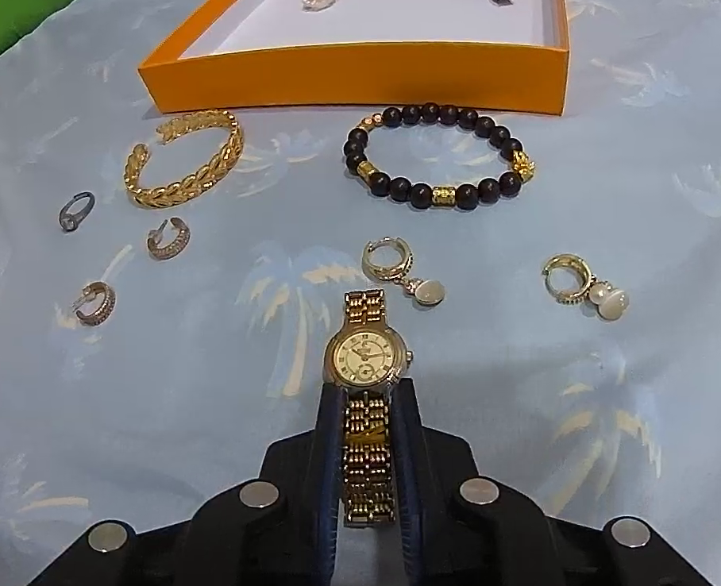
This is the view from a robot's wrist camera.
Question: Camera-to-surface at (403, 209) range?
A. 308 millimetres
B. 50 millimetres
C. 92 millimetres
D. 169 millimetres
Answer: D.

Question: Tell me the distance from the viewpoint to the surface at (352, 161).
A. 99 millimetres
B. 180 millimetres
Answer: B.

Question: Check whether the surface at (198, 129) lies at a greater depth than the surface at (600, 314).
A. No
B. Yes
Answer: B.

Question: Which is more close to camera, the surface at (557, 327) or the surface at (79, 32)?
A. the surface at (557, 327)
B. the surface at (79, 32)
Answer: A.

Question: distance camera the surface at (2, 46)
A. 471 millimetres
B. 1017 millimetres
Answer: A.

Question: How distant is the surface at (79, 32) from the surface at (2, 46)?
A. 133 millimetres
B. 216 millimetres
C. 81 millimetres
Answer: B.

